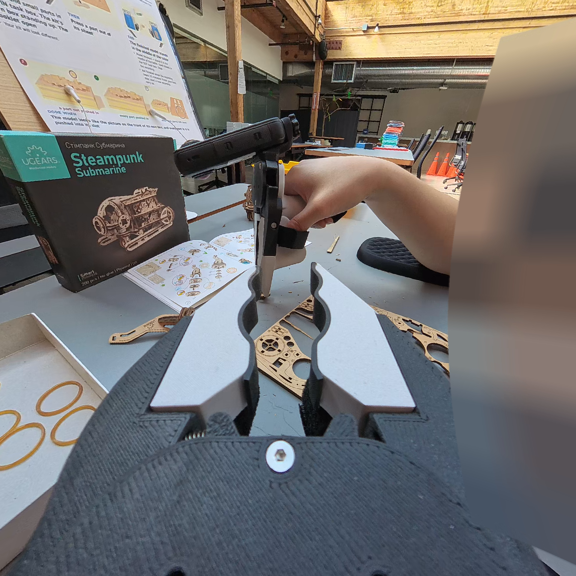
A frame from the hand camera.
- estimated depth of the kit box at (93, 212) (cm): 29.4
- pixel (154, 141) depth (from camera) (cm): 33.3
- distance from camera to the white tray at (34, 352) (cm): 22.6
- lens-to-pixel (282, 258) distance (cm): 28.8
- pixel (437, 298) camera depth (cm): 35.5
